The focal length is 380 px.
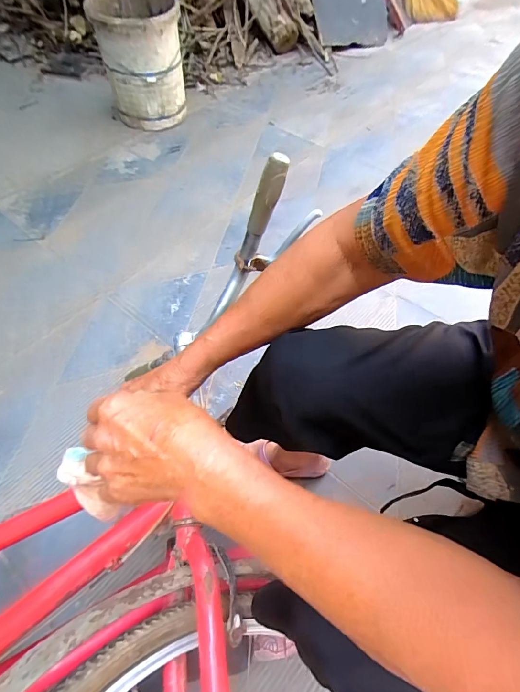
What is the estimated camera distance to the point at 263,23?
180.9 cm

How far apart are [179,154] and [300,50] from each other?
0.970 meters

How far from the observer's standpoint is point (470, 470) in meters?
0.352

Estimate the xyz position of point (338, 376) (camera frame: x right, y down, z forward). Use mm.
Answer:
(71, 29, 342)

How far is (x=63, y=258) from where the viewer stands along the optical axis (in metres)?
1.078

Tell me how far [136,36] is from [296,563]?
154.6 centimetres

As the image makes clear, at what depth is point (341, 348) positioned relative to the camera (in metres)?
0.355

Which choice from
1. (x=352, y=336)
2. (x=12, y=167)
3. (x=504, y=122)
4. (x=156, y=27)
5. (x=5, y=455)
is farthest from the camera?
(x=12, y=167)

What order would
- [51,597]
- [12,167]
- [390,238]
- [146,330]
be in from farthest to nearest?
1. [12,167]
2. [146,330]
3. [51,597]
4. [390,238]

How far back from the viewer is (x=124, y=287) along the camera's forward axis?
40.53 inches

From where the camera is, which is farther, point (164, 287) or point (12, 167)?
point (12, 167)

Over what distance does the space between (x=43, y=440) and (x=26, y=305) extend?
0.402 metres

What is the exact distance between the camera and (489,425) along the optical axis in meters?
0.351

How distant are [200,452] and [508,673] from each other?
18.5cm

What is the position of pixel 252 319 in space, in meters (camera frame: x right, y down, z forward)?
(-0.007, -0.025, 0.365)

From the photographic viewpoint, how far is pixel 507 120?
0.182 metres

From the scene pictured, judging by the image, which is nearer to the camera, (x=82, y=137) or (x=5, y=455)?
(x=5, y=455)

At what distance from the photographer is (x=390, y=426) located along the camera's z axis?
36.3 cm

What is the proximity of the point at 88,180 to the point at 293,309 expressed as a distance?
127.3cm

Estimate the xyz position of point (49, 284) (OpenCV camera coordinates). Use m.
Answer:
(-0.565, -0.163, 1.032)

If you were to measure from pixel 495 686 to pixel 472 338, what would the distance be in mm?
295

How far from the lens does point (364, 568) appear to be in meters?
0.195

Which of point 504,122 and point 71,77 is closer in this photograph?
point 504,122
